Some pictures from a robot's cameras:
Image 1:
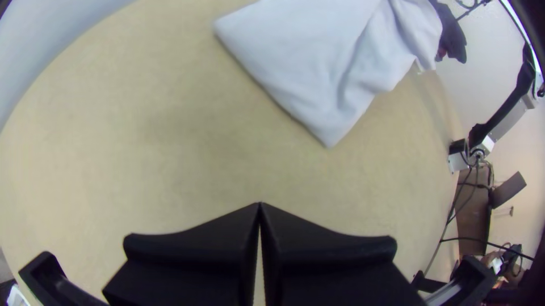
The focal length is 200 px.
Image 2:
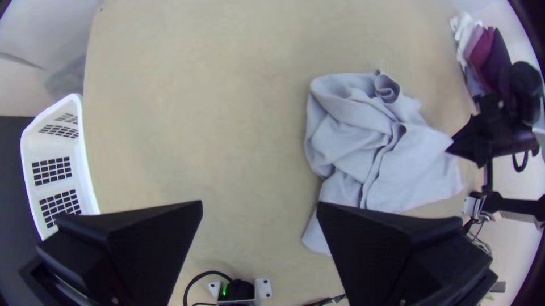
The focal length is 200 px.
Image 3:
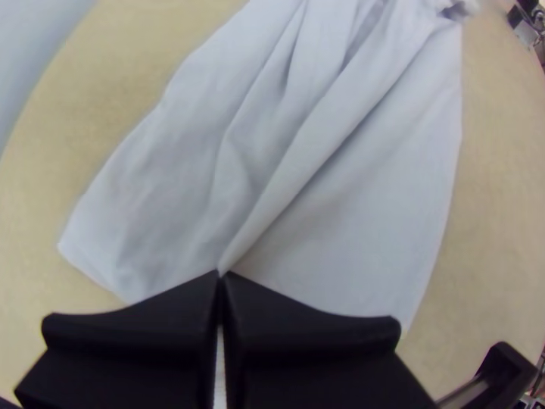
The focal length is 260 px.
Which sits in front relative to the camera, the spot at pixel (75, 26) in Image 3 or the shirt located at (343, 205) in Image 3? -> The shirt located at (343, 205) in Image 3.
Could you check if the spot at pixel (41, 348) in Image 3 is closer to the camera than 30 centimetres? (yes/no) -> Yes.
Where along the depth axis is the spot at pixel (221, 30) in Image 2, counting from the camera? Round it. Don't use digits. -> Twenty-six centimetres.
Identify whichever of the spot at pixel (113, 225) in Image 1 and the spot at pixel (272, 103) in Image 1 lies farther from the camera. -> The spot at pixel (272, 103) in Image 1.
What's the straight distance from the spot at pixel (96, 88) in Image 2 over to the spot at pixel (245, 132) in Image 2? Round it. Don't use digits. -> Thirty-one centimetres.
